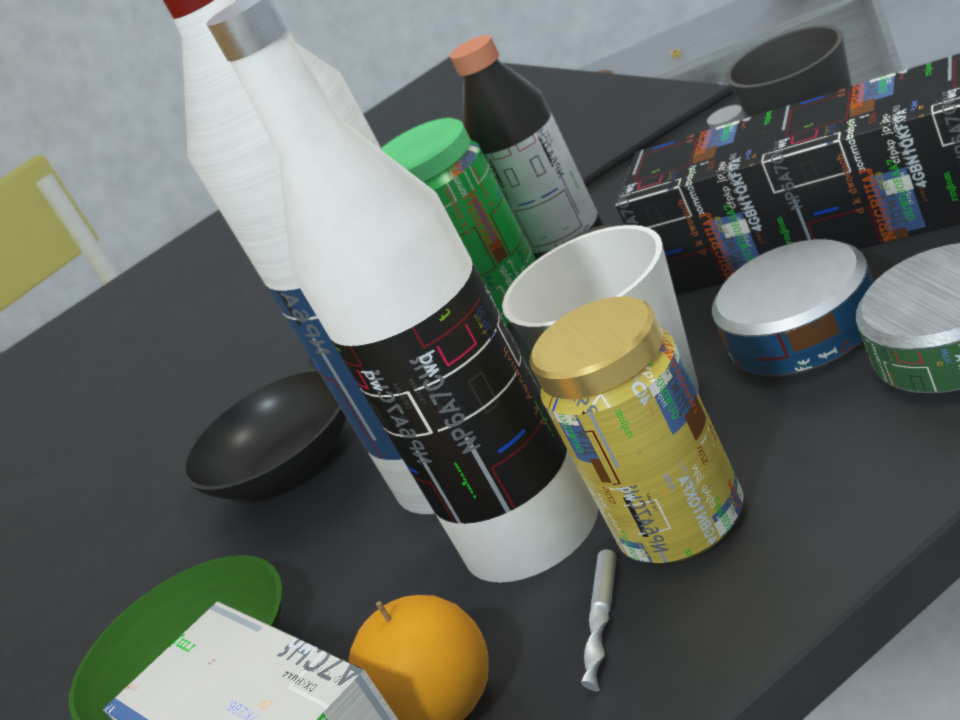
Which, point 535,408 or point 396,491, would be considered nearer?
point 535,408

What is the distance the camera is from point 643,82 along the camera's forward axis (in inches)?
46.66

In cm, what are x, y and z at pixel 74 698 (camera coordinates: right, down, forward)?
(-21.3, 17.8, 73.5)

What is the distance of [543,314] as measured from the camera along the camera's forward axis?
2.520 feet

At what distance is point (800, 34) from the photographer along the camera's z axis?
907 mm

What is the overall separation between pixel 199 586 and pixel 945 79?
503mm

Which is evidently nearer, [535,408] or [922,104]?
[535,408]

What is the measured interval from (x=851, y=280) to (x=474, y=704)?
0.956 ft

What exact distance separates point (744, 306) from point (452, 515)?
0.195 metres

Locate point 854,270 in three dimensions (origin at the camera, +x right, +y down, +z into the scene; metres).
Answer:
(0.194, -0.046, 0.722)

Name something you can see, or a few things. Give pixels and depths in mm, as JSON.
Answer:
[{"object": "jar", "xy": [637, 430], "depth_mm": 607}]

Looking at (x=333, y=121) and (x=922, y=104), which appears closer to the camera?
(x=333, y=121)

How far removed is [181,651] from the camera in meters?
0.631

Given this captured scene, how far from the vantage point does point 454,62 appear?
912 millimetres

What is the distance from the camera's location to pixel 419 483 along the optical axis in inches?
26.95

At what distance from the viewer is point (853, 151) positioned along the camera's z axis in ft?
2.532

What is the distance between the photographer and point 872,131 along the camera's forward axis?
762mm

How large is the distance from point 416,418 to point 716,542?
0.492 ft
